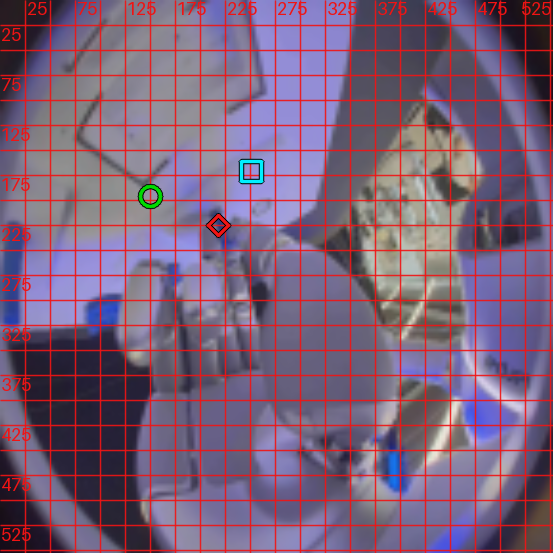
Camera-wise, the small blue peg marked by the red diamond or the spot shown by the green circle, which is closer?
The spot shown by the green circle.
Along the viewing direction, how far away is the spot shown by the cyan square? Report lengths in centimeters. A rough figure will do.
11cm.
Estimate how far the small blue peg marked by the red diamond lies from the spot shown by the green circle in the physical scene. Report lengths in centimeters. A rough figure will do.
6cm.
